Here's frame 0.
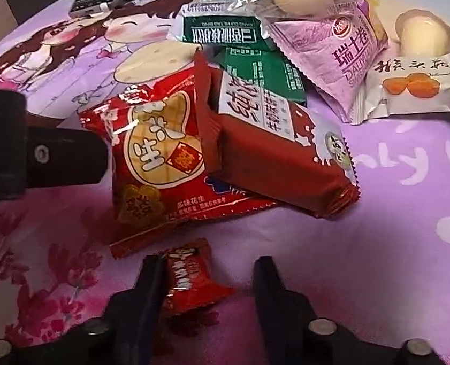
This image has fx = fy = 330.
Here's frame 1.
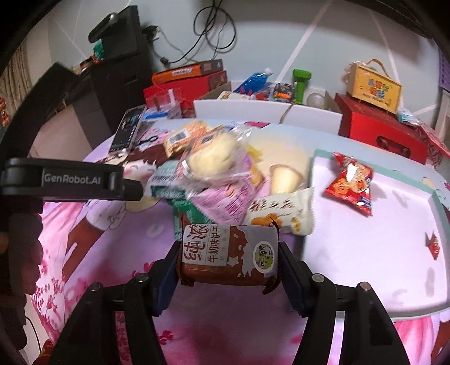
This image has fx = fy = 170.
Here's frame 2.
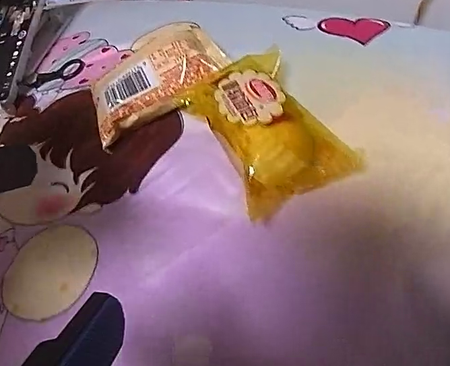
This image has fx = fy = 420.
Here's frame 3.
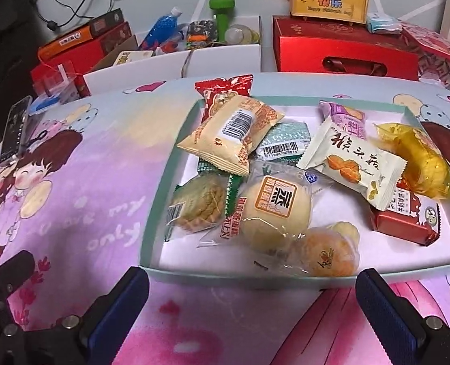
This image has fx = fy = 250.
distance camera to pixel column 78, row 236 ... 23.4 centimeters
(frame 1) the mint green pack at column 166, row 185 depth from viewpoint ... 18.8 centimeters
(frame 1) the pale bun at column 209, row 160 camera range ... 15.8 centimeters
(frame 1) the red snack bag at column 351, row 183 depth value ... 17.7 centimeters
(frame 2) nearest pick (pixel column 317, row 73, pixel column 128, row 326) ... Pixel column 128, row 326
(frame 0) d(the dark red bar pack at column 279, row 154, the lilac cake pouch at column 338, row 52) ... 8.7 centimeters
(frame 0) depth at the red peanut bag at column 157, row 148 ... 12.9 centimeters
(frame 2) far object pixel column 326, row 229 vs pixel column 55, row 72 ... Pixel column 55, row 72
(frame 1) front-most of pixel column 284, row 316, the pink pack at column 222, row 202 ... Pixel column 284, row 316
